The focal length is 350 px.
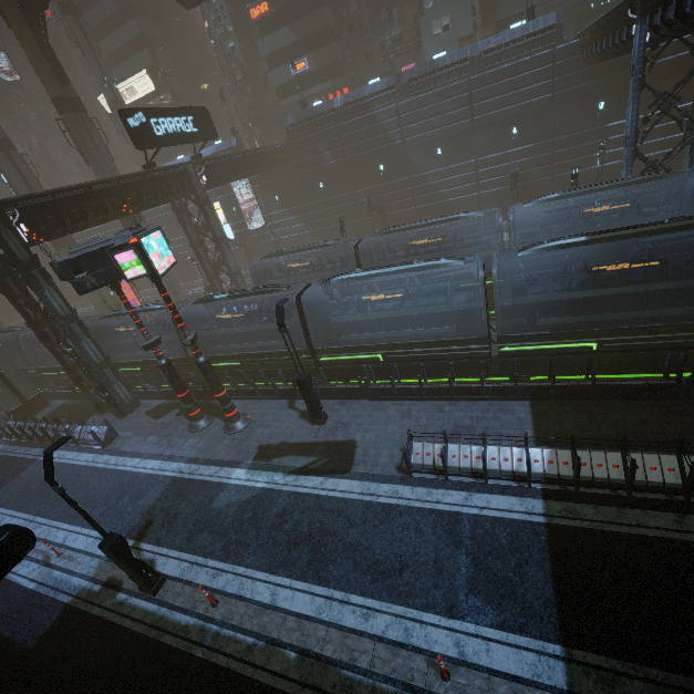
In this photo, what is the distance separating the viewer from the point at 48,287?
17.8m

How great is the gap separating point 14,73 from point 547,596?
90.6 metres

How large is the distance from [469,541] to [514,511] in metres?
1.58

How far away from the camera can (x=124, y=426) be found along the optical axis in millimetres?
20213

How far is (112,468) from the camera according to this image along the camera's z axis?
17.1 metres

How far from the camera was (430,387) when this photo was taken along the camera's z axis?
1471cm

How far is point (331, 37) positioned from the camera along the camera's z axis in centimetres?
3848

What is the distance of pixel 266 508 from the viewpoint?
41.1 ft

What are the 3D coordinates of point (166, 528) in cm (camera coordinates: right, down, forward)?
(-667, 671, 1299)

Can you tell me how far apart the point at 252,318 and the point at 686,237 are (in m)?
22.1

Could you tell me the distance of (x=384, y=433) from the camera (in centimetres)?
1414

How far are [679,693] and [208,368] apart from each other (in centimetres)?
1619

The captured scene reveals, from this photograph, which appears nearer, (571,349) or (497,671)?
(497,671)

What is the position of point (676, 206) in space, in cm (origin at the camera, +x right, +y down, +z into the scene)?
(1479, -630, 1602)

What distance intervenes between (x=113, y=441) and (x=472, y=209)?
34156 millimetres

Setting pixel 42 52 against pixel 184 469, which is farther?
pixel 42 52

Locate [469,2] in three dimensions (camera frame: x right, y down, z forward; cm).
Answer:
(1216, -3410, 3543)

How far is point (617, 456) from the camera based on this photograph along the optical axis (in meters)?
9.94

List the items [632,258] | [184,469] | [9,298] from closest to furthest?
[632,258] < [184,469] < [9,298]

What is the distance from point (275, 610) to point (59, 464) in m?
16.2

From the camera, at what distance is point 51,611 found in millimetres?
11337

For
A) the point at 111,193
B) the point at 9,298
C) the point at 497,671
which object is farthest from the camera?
the point at 111,193

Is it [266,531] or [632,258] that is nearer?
[266,531]
